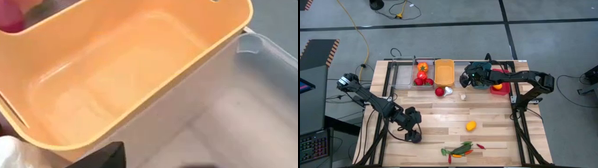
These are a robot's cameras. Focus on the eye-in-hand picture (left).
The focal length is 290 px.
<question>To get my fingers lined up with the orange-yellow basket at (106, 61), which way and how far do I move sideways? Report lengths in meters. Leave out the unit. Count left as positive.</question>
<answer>0.098</answer>
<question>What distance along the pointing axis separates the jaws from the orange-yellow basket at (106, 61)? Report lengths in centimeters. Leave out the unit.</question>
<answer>19.6</answer>
